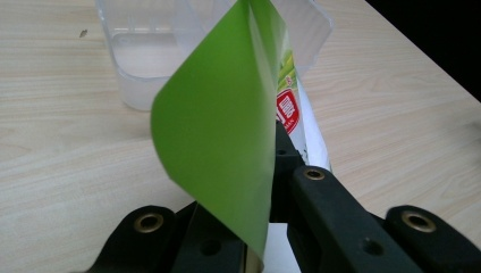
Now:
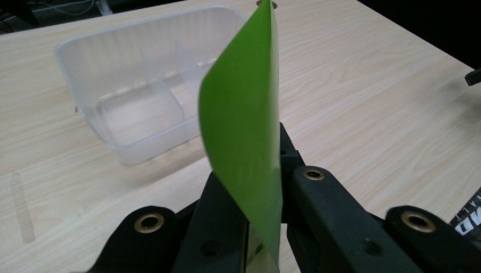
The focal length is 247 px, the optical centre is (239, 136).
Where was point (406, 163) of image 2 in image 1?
[434, 188]
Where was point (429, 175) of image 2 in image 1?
[456, 207]
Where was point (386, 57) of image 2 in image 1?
[416, 81]
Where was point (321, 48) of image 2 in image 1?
[355, 54]
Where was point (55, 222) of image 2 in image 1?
[22, 151]
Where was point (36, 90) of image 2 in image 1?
[37, 0]
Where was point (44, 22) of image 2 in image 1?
out of view
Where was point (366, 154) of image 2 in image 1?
[395, 168]
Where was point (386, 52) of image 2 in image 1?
[416, 77]
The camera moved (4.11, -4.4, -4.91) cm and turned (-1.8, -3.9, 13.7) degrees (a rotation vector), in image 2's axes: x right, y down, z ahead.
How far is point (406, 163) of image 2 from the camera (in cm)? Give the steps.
Same point in image 1: (434, 188)
Lens distortion: small
Corrected for the turn = (434, 188) rotated by (1.8, 3.9, -13.7) degrees = (468, 131)
Shift in x = 468 - 406 = 62 px
Pixels from centre = 468 - 239 = 229 px
Depth = (focal length * move right - pixels from centre * move ahead) / shift = (247 * 4.11 - 229 * (-4.91)) / 62 = (1015.17 - (-1124.39)) / 62 = 2139.56 / 62 = 34.5 cm
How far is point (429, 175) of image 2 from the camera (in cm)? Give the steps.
Same point in image 1: (456, 207)
Lens distortion: small
Corrected for the turn = (456, 207) rotated by (1.8, 3.9, -13.7) degrees = (497, 145)
Shift in x = 497 - 429 = 68 px
Pixels from centre = 497 - 239 = 258 px
Depth = (focal length * move right - pixels from centre * move ahead) / shift = (247 * 4.11 - 258 * (-4.91)) / 68 = (1015.17 - (-1266.78)) / 68 = 2281.95 / 68 = 33.6 cm
